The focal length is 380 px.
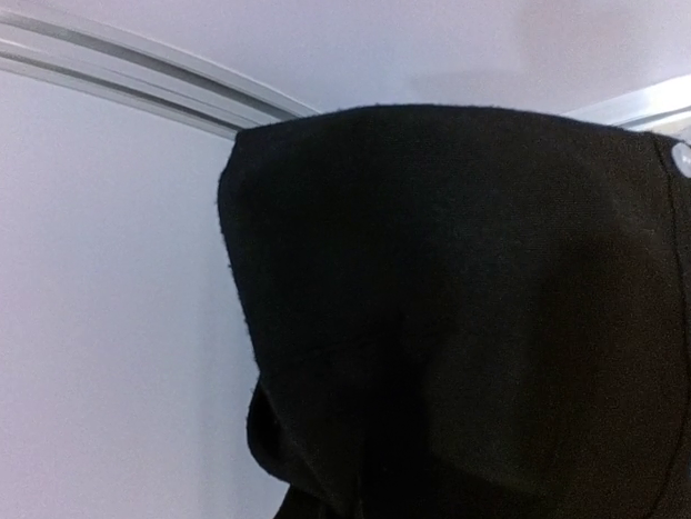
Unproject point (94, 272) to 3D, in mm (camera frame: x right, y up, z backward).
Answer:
(-129, -7, -165)

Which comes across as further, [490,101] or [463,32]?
[490,101]

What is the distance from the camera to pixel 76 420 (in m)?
0.14

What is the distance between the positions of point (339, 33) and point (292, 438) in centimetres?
18.1

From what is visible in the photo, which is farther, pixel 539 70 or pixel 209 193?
pixel 209 193

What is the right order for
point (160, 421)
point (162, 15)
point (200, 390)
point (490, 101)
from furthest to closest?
point (490, 101) → point (200, 390) → point (160, 421) → point (162, 15)

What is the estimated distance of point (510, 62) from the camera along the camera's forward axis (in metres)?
0.18

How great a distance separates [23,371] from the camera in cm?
13.0

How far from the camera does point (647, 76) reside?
158 millimetres

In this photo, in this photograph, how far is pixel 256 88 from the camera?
0.21 meters

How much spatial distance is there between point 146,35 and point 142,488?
244 millimetres

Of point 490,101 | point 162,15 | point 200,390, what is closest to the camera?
point 162,15

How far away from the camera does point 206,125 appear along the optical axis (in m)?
0.22

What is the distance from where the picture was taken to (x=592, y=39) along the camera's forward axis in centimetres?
14.5

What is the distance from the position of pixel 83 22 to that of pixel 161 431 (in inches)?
8.82

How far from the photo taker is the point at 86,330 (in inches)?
6.17

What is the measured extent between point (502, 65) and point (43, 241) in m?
0.26

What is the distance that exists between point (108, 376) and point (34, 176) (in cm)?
11.1

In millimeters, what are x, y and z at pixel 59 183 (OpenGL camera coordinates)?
(-150, 39, -156)

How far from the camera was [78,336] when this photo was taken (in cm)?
15.4

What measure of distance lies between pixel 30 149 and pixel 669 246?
1.018 ft

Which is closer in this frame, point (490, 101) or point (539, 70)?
point (539, 70)

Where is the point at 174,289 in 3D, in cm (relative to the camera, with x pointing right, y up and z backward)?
(-9.5, -1.7, -19.5)
